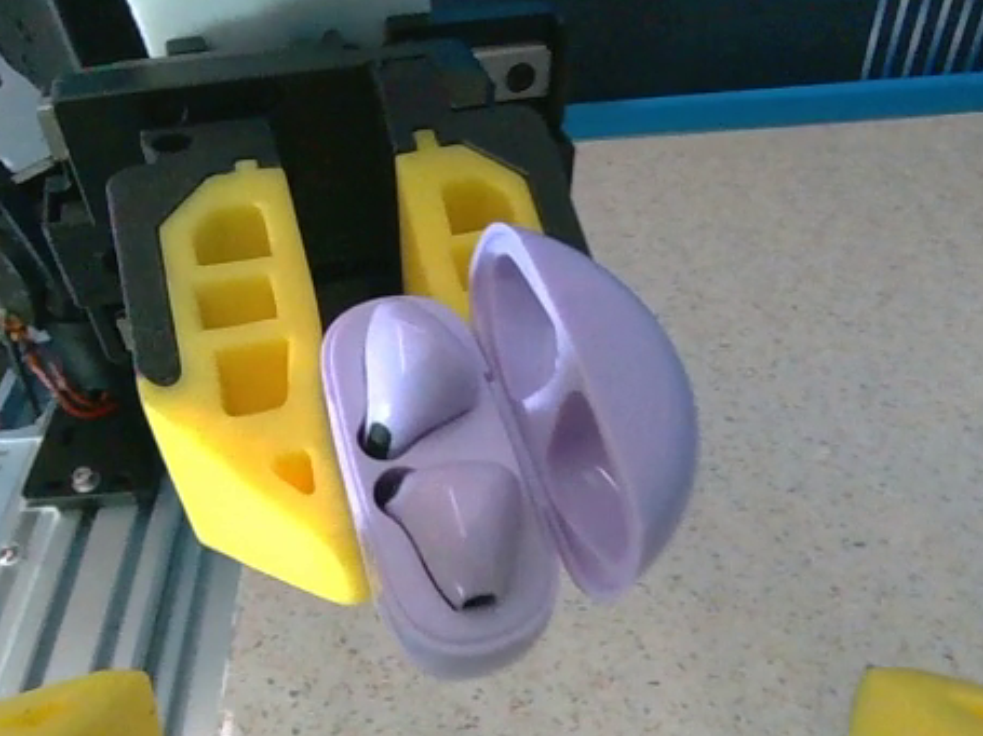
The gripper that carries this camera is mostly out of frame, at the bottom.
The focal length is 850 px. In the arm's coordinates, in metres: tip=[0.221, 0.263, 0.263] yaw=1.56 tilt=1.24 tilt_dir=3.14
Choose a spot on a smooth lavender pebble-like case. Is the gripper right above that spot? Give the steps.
Smooth lavender pebble-like case: pixel (584, 411)
Spot straight below the gripper: (501, 713)
Gap right in the picture ≈ 0.010 m
Gap up in the picture ≈ 0.024 m
Picture right, in the arm's axes = (cos(yaw), sin(yaw)) = (cos(1.56), sin(1.56)) = (0.011, 1.000)
Picture up, in the arm's axes = (-sin(yaw), cos(yaw)) = (-1.000, 0.011)
Move = gap right × picture right + gap up × picture up = 0.010 × (0.011, 1.000) + 0.024 × (-1.000, 0.011) = (-0.024, 0.010) m
Goal = tip + move = (0.221, 0.263) + (-0.024, 0.010) = (0.197, 0.273) m
Length of the move = √((-0.024)² + 0.010²) = 0.026 m
Lined up (within 0.02 m)? 0.026 ≥ 0.02, so no
